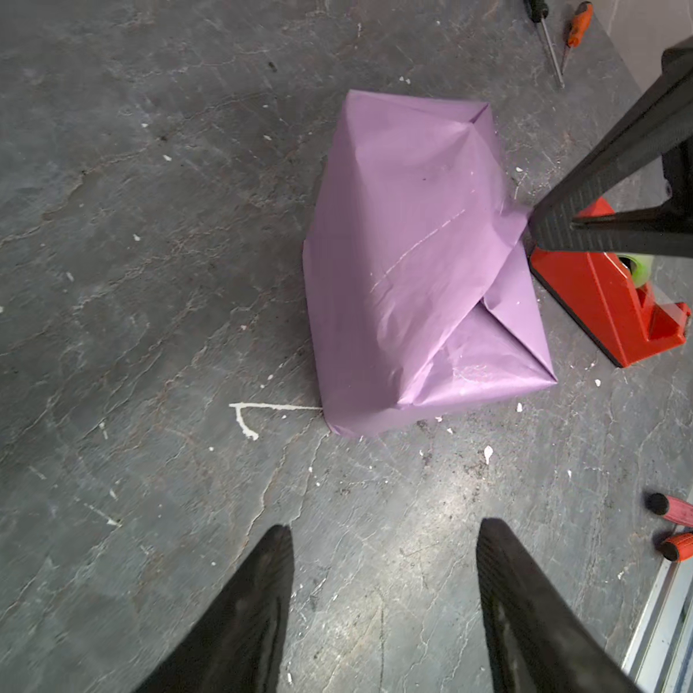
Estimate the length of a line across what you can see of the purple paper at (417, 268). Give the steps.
True size ≈ 13.0 cm
Edge pixels: (387, 95), (442, 412)
Apparent size = √((442 - 387)² + (412 - 95)²) = 322 px
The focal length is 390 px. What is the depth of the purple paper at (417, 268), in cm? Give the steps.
Depth = focal length × true size / apparent size = 390 × 13.0 / 322 = 15.7 cm
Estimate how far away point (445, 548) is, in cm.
27.1
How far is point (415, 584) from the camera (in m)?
0.255
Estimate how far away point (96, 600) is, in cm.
18.5
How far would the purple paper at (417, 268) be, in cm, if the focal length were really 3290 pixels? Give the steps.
Depth = focal length × true size / apparent size = 3290 × 13.0 / 322 = 132.8 cm
